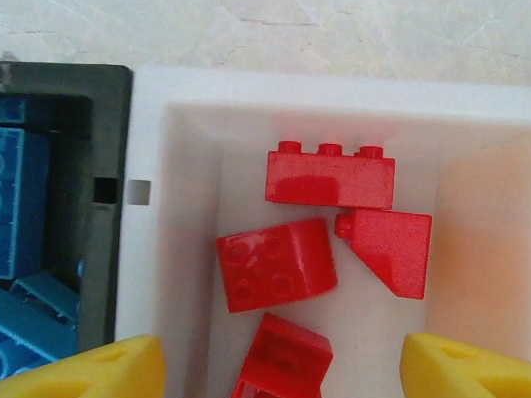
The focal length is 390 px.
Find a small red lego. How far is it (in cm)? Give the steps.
Position in the image: (390, 240)
Edge pixels: (351, 249), (427, 257)
Size in pixels = sqrt((427 - 351)^2 + (257 - 249)^2) = 76 px
True size ≈ 2.8 cm
Depth = focal length * true size / size in pixels = 390 * 2.8 / 76 = 14.4 cm
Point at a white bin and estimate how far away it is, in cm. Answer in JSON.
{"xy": [490, 157], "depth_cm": 13.1}
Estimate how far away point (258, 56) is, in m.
0.183
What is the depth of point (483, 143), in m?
0.125
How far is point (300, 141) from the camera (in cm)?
14.4
